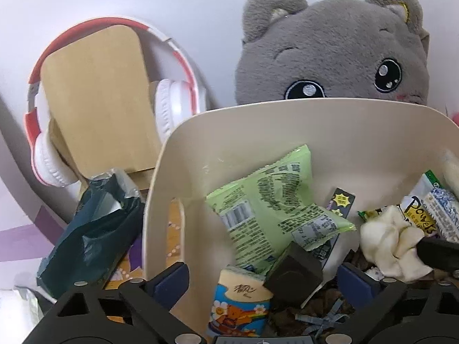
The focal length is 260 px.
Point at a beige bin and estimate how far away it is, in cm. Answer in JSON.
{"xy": [333, 125], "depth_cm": 23.8}
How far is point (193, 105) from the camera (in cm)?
23.3
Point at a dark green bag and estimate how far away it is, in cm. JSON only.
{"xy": [90, 231], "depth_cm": 21.2}
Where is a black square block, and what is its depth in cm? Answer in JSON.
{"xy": [294, 277], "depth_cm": 17.0}
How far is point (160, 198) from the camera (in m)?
0.17
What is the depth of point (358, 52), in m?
0.21
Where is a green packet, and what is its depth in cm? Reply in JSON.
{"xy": [275, 203], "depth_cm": 21.6}
